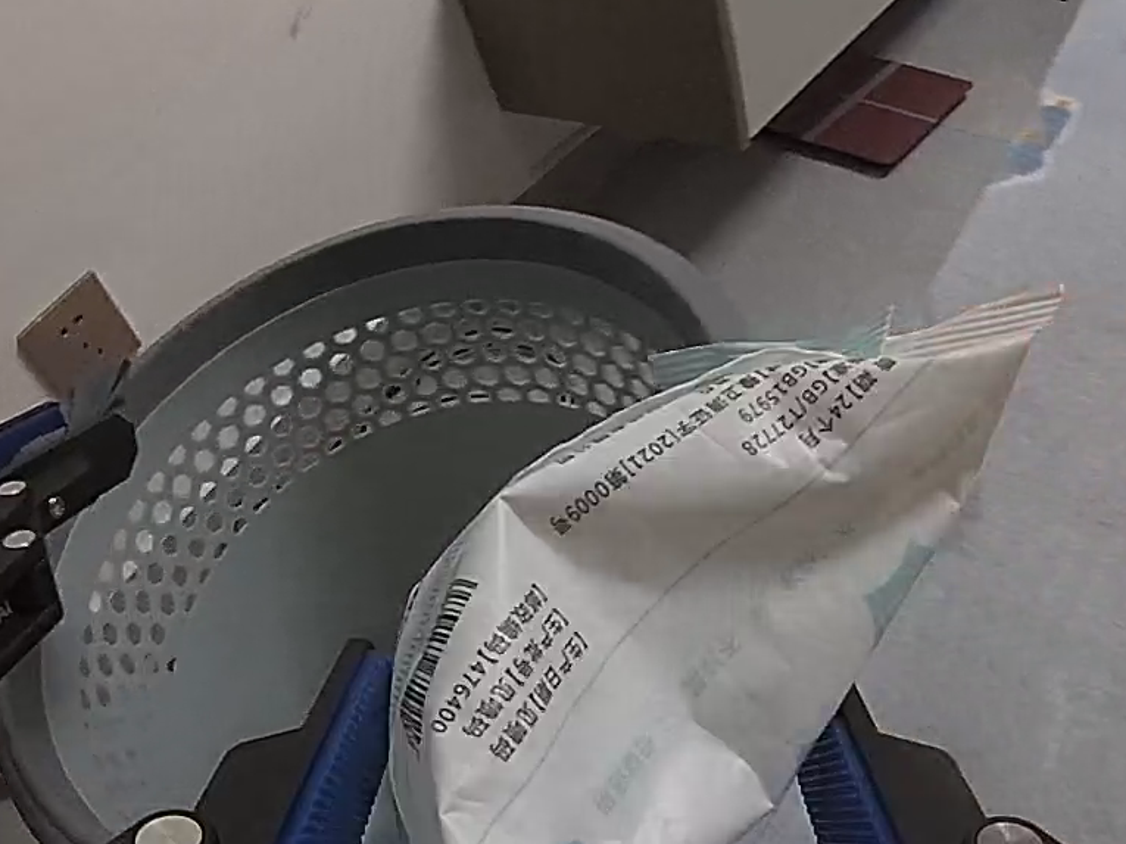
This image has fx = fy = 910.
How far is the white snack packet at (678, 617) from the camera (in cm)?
10.4
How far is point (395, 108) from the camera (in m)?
0.86
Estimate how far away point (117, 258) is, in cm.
69.3
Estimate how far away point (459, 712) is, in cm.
9.1
